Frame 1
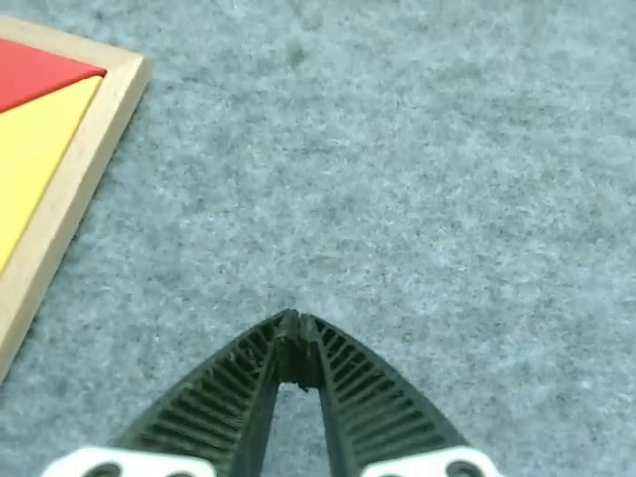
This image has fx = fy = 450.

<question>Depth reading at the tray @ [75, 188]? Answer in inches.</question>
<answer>5.6 in</answer>
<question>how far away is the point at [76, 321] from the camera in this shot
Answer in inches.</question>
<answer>5.5 in</answer>
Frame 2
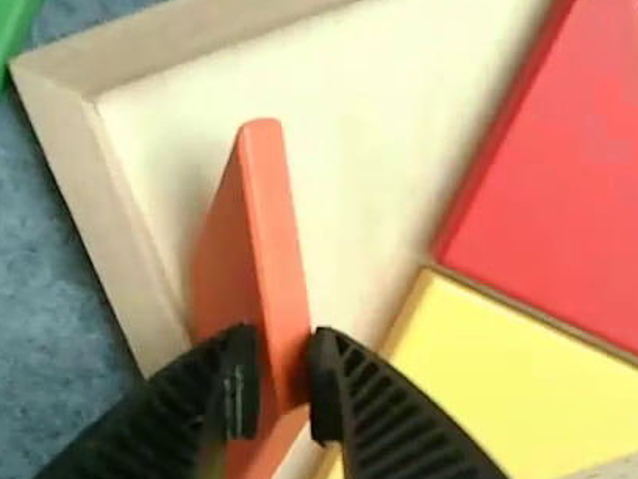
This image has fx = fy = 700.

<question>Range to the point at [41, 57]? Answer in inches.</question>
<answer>4.8 in</answer>
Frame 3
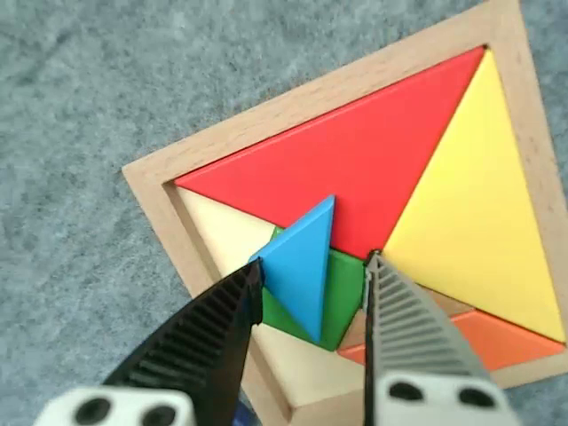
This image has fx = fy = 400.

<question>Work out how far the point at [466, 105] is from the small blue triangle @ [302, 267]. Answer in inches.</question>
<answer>2.6 in</answer>
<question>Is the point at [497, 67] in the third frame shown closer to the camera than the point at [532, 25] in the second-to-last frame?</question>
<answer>yes</answer>
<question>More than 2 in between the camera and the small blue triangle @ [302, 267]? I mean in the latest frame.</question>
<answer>yes</answer>
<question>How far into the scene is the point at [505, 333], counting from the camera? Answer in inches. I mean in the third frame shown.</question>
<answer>5.3 in</answer>
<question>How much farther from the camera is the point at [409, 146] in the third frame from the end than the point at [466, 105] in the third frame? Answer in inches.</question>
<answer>1.8 in</answer>
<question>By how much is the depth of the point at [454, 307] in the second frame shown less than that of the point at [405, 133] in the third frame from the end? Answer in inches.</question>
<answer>1.0 in</answer>
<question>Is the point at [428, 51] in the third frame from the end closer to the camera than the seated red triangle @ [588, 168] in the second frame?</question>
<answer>no</answer>
